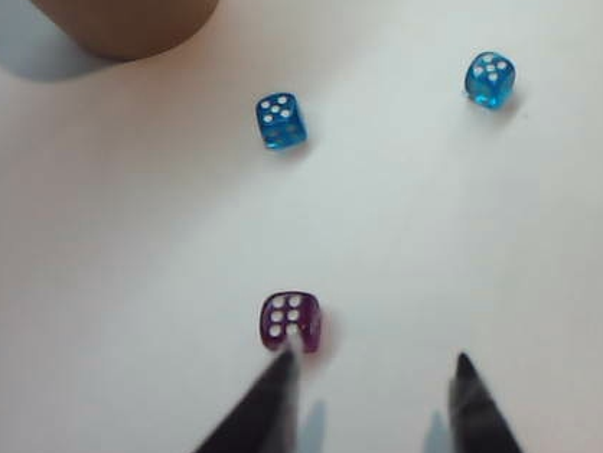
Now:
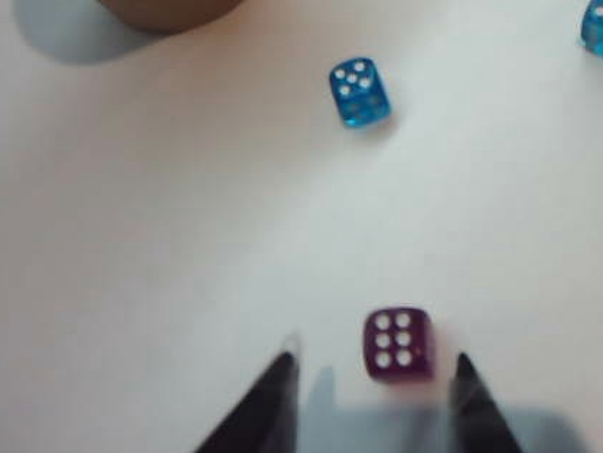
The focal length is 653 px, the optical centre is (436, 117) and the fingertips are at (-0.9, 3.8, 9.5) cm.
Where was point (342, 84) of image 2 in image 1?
[266, 113]
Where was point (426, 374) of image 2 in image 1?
[309, 345]
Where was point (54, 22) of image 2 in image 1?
[19, 43]
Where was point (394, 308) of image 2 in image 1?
[289, 292]
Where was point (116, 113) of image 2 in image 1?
[70, 125]
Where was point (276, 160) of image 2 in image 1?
[206, 173]
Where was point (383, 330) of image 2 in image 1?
[278, 308]
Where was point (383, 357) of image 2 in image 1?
[275, 328]
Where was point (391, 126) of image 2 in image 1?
[306, 149]
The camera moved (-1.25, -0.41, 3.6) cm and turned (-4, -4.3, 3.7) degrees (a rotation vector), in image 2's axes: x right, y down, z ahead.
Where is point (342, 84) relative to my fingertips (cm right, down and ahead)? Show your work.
Same point in image 1: (266, 113)
Lens distortion: small
With the camera's turn undone = (266, 113) rotated by (4, 4.3, -3.7) degrees = (316, 77)
Shift in x = 316 - 342 = -26 px
Pixels from centre = 316 - 436 = -120 px
Depth = (focal length * move right - pixels from centre * move ahead) / shift = (653 * (-1.25) - (-120) * 3.6) / (-26) = (-816.25 - (-432)) / (-26) = -384.25 / (-26) = 14.8 cm
Right of the camera = (x - centre x) * depth / focal length = (342 - 436) * 14.8 / 653 = -2.1 cm
Down from the camera = (y - centre y) * depth / focal length = (84 - 117) * 14.8 / 653 = -0.7 cm
From the fingertips = (right, down, depth) - fingertips = (-2.1, -0.7, 14.8) - (-0.9, 3.8, 9.5) = (-1.2, -4.5, 5.3) cm
Between the fingers? no
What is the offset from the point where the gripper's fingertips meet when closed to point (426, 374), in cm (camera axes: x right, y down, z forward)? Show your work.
Same point in image 1: (309, 345)
Lens distortion: small
With the camera's turn undone = (309, 345) rotated by (4, 4.3, -3.7) degrees = (374, 299)
Shift in y = 299 - 374 = -75 px
Pixels from centre = 299 - 117 = 182 px
Depth = (focal length * move down - pixels from centre * move ahead) / shift = (653 * (-0.41) - 182 * 3.6) / (-75) = (-267.73 - 655.2) / (-75) = -922.93 / (-75) = 12.3 cm
Right of the camera = (x - centre x) * depth / focal length = (426 - 436) * 12.3 / 653 = -0.2 cm
Down from the camera = (y - centre y) * depth / focal length = (374 - 117) * 12.3 / 653 = 4.8 cm
From the fingertips = (right, down, depth) - fingertips = (-0.2, 4.8, 12.3) - (-0.9, 3.8, 9.5) = (0.7, 1.0, 2.8) cm
Between the fingers? no
